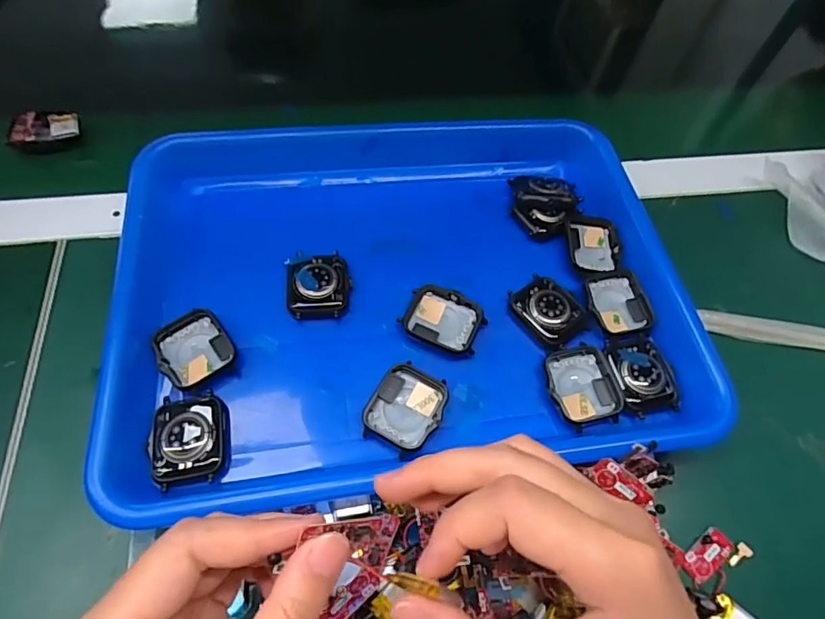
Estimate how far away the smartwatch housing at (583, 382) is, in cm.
28.6
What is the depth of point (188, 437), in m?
0.249
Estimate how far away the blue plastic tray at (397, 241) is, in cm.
31.6
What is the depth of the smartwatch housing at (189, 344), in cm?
27.8
